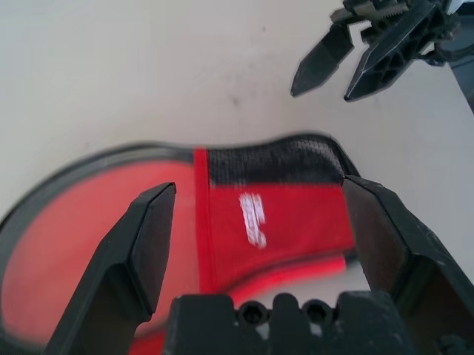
**From where this photo was taken, how far away is the small white logo?
(A) 12.1 cm (B) 40.8 cm (C) 22.2 cm**
(C) 22.2 cm

**I'm about to grab the small white logo. How wide is it?
(A) 3.1 cm (B) 1.5 cm**
(B) 1.5 cm

